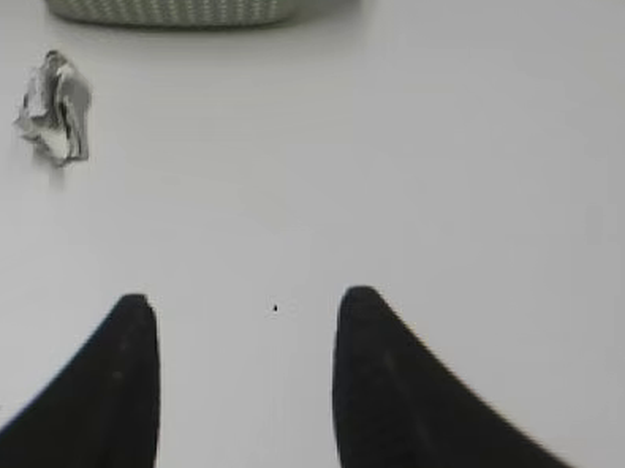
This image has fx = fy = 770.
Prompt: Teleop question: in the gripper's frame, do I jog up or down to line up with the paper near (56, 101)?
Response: down

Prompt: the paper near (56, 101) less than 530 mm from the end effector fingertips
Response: yes

